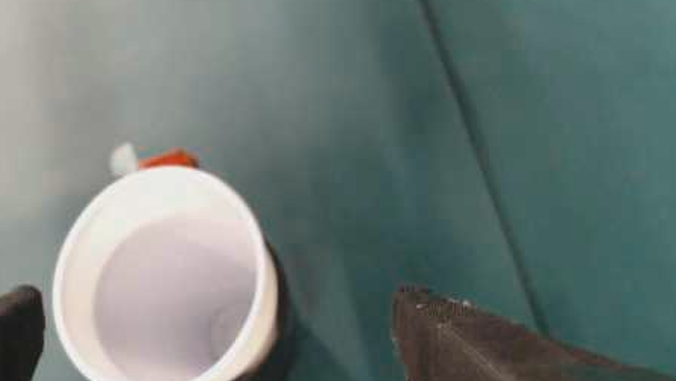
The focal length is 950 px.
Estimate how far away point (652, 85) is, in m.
0.42
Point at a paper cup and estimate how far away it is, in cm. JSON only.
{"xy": [166, 275], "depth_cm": 36.8}
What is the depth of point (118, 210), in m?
0.34
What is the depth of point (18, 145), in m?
0.44
